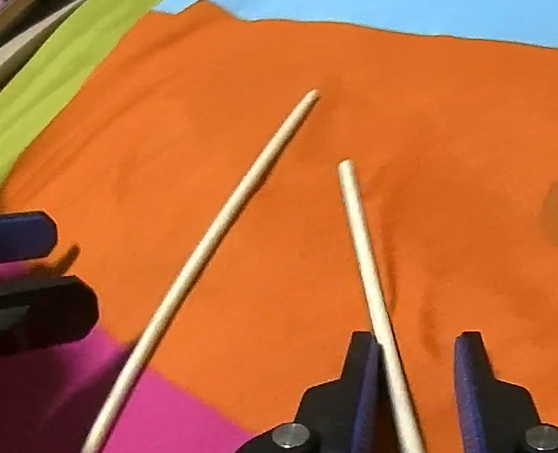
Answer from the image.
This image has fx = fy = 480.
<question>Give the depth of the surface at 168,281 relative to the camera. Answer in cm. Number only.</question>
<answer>16.4</answer>
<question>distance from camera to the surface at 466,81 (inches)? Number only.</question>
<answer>7.2</answer>
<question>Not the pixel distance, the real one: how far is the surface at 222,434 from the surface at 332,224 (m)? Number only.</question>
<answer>0.076</answer>
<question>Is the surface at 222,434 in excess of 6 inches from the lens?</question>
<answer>No.</answer>
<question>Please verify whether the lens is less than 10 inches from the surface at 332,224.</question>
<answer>Yes.</answer>
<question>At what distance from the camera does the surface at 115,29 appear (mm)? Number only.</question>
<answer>331</answer>
